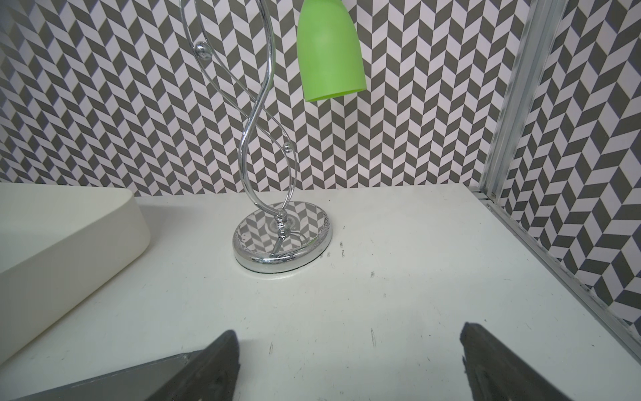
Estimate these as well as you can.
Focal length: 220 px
### What distance separates pixel (418, 91) from the camera?
16.3 in

### How far into the scene is pixel (447, 270), counting from the camera?
11.5 in

### pixel (260, 270) further from lens than pixel (446, 69)
no

### Find the depth of pixel (239, 382).
7.6 in

### Who's farther from the camera here, pixel (208, 222) or pixel (306, 78)?
pixel (208, 222)

### Using depth, how far is pixel (447, 270) from pixel (239, 382)?
10.2 in

